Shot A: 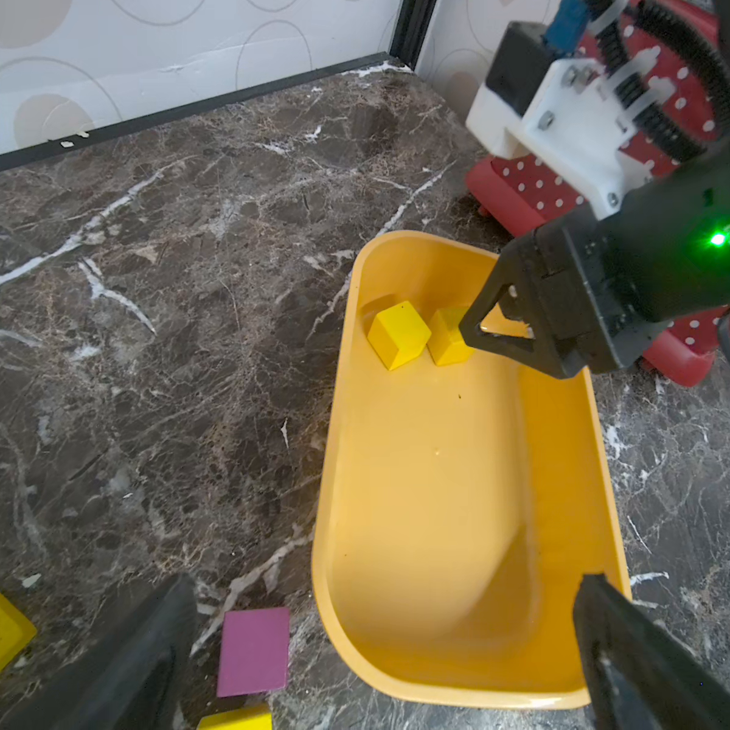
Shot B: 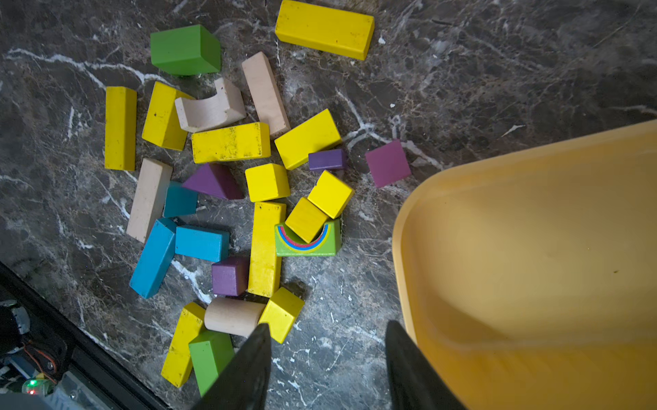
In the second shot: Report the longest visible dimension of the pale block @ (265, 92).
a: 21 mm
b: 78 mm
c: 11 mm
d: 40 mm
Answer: b
